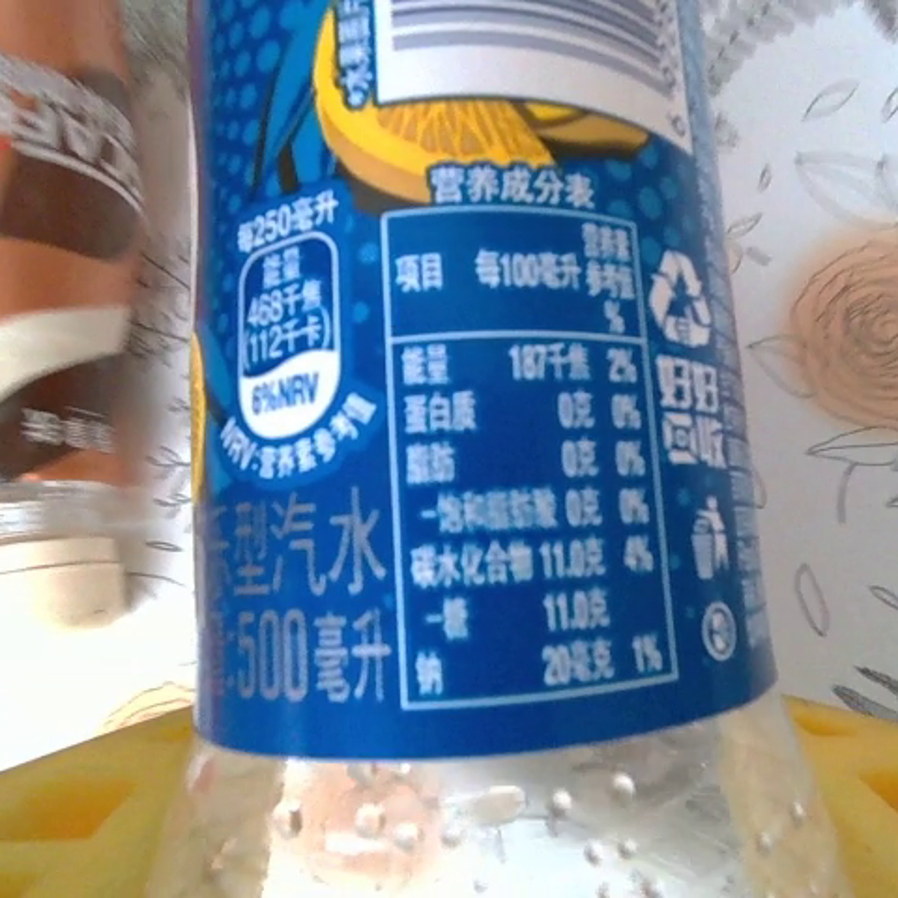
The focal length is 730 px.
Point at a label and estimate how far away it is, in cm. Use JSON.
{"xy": [479, 506], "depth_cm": 6.1}
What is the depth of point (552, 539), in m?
0.062
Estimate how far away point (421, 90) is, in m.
0.068
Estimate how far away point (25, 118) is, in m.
0.138
